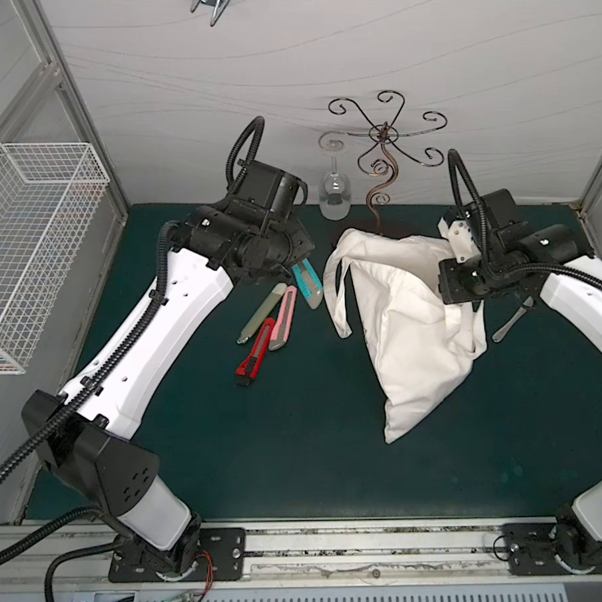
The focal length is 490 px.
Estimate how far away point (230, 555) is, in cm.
74.6
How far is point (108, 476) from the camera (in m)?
0.416
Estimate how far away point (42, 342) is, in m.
0.637
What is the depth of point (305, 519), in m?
0.799
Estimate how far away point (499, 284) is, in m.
0.647
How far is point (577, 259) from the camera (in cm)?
54.7
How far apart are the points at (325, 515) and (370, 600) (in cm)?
13.3
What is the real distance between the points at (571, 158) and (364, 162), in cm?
60.3
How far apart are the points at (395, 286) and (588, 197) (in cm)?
74.6
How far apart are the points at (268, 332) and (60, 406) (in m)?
0.580
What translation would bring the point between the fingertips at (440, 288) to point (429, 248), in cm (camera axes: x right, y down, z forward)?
-1.6, -6.8, 1.5
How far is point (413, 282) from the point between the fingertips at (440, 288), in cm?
8.2
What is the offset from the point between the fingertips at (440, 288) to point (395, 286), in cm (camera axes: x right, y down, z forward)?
-8.4, -0.8, -6.2
